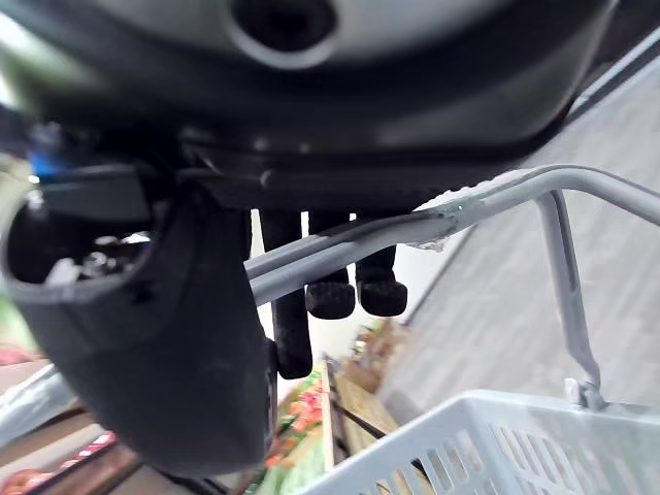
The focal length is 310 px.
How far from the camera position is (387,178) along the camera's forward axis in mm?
62

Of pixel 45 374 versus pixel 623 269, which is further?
pixel 623 269

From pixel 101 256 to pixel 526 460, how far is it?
28.3 cm

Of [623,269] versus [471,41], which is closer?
[471,41]

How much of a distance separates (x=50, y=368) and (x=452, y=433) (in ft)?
0.926

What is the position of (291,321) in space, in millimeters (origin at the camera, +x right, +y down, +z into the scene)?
(-17, 25, 114)

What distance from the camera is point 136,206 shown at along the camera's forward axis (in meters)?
0.049

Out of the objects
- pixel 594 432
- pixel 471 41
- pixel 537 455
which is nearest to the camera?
pixel 471 41

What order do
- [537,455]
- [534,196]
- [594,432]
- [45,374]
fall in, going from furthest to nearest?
1. [537,455]
2. [594,432]
3. [534,196]
4. [45,374]

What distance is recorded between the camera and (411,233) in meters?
0.083

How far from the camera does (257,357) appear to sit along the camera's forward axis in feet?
0.242

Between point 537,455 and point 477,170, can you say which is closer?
point 477,170

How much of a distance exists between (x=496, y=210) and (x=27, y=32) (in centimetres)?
10.5

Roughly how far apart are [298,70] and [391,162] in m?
0.023

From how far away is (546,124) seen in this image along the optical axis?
0.183 feet

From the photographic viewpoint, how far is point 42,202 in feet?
0.150

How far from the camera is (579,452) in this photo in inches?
6.79

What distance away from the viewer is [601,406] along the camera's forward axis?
0.532 feet

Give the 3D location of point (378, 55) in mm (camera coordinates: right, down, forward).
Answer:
(7, -30, 48)

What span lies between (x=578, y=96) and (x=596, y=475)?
208mm

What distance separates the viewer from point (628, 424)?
0.476 feet

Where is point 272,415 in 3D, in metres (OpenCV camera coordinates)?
(-0.018, 0.046, 0.087)
